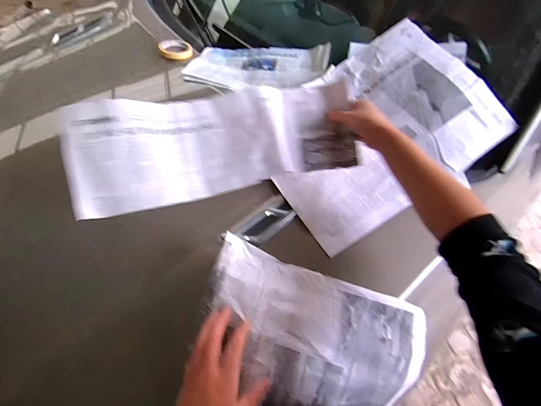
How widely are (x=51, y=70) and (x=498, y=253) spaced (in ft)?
3.66

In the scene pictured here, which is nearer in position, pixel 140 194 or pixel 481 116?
pixel 140 194

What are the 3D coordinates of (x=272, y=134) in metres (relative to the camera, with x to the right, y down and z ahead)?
(0.004, -0.120, 0.506)

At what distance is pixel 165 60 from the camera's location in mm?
823

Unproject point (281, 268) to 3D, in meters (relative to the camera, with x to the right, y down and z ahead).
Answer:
(0.018, 0.108, 0.482)

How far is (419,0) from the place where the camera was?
1.51 m

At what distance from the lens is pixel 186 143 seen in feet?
1.66

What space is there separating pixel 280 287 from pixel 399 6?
1717 mm

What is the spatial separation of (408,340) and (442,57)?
2.087 ft

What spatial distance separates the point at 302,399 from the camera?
40.7cm

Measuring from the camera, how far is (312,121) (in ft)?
1.80

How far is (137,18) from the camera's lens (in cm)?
97.3

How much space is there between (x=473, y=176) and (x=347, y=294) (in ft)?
1.42

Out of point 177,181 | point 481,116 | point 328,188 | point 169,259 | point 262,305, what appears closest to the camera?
point 262,305

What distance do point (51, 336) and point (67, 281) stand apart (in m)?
0.09

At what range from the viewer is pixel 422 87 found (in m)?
0.65

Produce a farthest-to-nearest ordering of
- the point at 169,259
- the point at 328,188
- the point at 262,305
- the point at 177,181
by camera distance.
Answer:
the point at 328,188 → the point at 169,259 → the point at 177,181 → the point at 262,305

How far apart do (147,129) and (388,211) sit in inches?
18.17

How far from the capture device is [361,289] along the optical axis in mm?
505

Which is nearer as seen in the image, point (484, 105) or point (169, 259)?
point (169, 259)

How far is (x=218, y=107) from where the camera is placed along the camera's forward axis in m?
0.53

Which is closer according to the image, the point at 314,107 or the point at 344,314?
the point at 344,314

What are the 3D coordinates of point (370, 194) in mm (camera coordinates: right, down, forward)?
(204, -18, 587)
